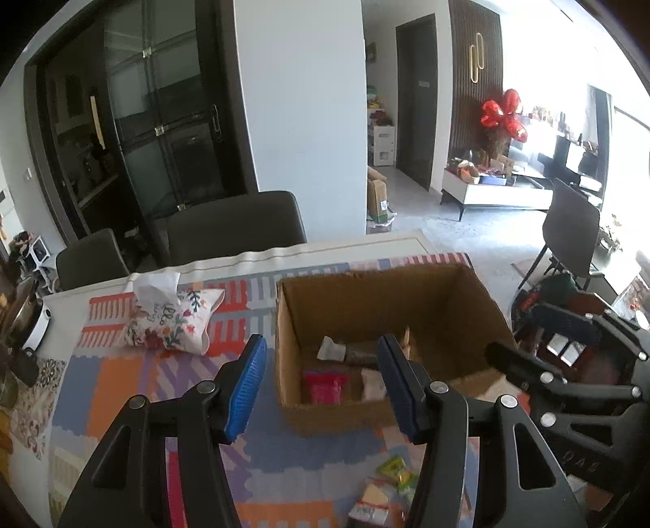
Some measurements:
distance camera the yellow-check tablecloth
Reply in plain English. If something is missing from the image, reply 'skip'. skip
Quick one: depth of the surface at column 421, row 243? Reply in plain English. The depth is 581mm.
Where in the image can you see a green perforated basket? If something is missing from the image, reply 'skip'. skip
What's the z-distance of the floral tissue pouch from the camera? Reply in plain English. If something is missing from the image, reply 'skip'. It's 361mm away.
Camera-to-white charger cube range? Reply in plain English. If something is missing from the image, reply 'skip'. skip
